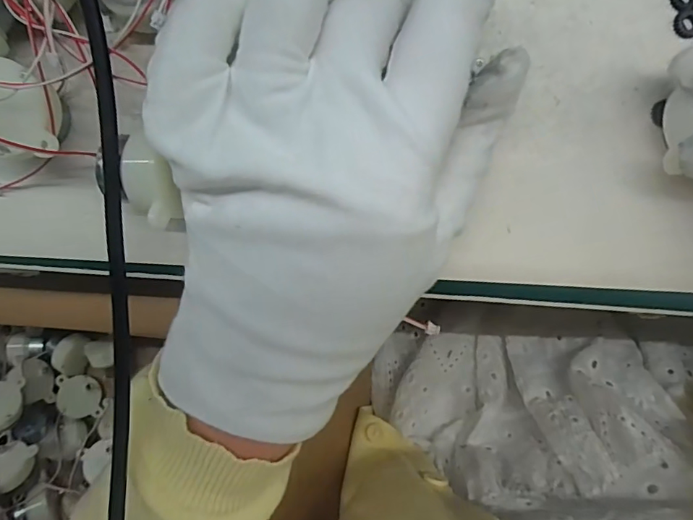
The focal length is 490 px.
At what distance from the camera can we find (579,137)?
0.625 ft

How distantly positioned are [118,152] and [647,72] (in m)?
0.196

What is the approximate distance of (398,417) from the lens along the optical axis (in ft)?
1.061

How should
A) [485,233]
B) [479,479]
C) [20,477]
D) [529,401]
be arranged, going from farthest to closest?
1. [20,477]
2. [529,401]
3. [479,479]
4. [485,233]

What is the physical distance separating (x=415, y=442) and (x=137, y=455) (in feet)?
0.614

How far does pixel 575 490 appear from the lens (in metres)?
0.254

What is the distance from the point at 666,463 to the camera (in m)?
0.239

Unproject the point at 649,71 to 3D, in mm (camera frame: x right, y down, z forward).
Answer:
(116, -73, 190)

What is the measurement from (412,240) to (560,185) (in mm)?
89

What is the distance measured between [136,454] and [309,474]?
0.161m

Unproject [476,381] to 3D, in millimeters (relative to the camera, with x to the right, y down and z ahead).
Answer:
(83, 77, 336)

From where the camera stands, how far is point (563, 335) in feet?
1.061

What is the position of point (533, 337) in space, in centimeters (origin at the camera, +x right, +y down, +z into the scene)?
(12.0, 4.8, 33.2)

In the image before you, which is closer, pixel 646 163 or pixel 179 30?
pixel 179 30

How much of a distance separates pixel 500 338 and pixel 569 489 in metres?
0.103

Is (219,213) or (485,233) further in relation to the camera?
(485,233)

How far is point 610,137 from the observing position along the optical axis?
192 millimetres

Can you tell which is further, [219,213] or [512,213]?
[512,213]

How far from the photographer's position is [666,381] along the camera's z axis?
30.4 cm

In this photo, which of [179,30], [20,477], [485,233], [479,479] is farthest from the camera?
[20,477]

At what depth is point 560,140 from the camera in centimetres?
19.0

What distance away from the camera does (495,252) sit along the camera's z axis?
0.191 m

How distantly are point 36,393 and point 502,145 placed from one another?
0.379 m
